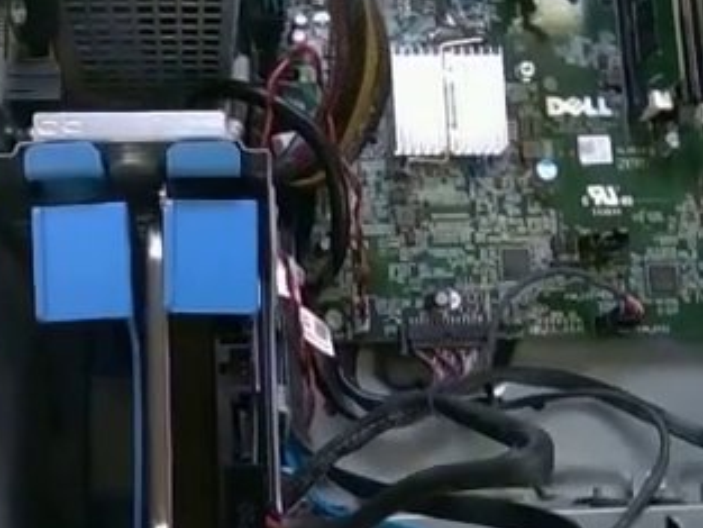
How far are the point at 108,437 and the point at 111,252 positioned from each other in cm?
14.5

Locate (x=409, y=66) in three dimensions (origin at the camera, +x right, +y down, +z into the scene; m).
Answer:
(0.021, -0.076, 0.365)

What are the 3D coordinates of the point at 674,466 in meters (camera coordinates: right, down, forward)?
(0.124, 0.079, 0.357)

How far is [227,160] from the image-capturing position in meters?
0.201

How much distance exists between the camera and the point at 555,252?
36.4 centimetres

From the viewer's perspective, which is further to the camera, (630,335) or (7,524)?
(630,335)

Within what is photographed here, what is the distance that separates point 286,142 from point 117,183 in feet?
0.337

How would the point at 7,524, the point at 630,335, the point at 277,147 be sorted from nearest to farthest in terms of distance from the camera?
the point at 7,524, the point at 277,147, the point at 630,335

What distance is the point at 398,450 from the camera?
13.54 inches

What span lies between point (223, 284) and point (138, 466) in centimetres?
4.8

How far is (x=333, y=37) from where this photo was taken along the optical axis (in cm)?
29.8

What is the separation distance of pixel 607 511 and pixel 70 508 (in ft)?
0.594

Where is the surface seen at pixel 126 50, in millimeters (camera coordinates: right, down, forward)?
(-70, -66, 279)

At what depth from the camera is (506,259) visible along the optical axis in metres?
0.360

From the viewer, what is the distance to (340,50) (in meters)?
0.297

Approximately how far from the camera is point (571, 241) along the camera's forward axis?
36.8 centimetres

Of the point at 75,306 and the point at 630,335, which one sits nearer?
the point at 75,306

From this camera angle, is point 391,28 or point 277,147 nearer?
point 277,147

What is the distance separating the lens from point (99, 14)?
257 millimetres

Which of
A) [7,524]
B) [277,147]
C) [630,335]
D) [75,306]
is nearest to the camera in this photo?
[75,306]

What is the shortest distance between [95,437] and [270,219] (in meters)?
0.153

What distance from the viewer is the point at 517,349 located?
36.3 centimetres

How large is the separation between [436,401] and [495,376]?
0.024m
